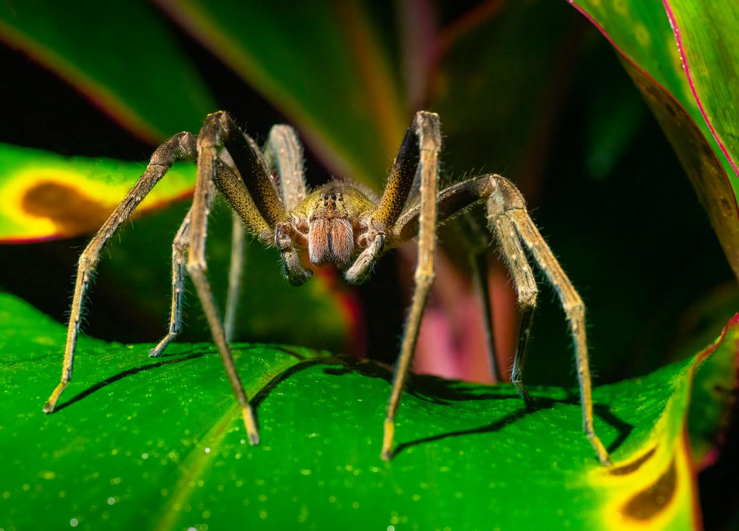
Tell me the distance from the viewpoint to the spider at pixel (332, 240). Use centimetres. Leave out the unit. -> 19.2
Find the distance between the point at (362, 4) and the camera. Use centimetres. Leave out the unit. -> 19.4
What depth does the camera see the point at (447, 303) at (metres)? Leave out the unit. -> 0.207
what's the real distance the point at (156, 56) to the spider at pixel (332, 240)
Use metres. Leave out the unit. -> 0.048
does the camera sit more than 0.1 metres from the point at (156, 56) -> yes
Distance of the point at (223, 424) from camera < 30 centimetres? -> yes
